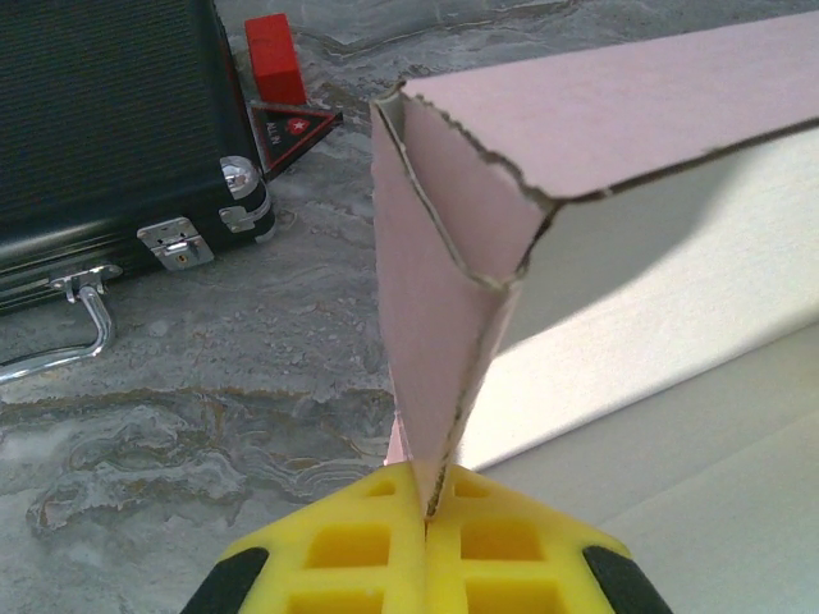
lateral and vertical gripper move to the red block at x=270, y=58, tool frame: Left: 10.2 centimetres / up: 7.9 centimetres.
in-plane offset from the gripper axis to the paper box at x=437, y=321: Right: 0.1 centimetres / up: 4.4 centimetres.
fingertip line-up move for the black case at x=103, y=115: Left: 17.0 centimetres / up: 5.0 centimetres.
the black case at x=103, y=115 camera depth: 26.4 centimetres.
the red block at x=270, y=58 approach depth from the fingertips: 30.3 centimetres.
